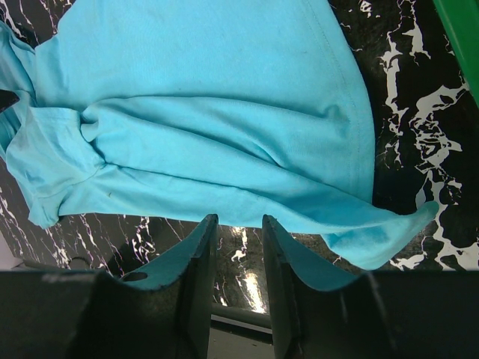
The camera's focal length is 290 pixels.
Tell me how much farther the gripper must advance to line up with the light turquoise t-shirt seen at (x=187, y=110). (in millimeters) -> About 143 millimeters
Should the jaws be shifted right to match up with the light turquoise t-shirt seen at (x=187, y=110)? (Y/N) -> N
